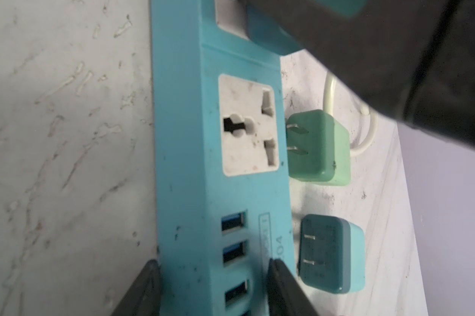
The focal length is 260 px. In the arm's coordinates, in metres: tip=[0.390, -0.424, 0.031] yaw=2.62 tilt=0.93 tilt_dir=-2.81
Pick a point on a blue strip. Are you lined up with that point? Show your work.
Blue strip: pixel (183, 143)
Where the gripper would land if lowered straight down: (213, 277)
Gap right in the image ~ -0.015 m
Gap up in the image ~ 0.046 m
Image right, in the arm's axes = (cos(yaw), sin(yaw)) = (cos(2.62), sin(2.62)) = (-0.867, 0.498)
Image up, in the arm's axes = (-sin(yaw), cos(yaw)) = (-0.498, -0.867)
Move = gap right * image right + gap up * image up = -0.015 * (-0.867, 0.498) + 0.046 * (-0.498, -0.867) = (-0.010, -0.047) m
Goal = tip + move = (0.390, -0.424) + (-0.010, -0.047) = (0.380, -0.471) m
Length of the move = sqrt((-0.010)**2 + (-0.047)**2) = 0.048 m
Lined up (within 0.02 m)? 0.048 >= 0.02, so no
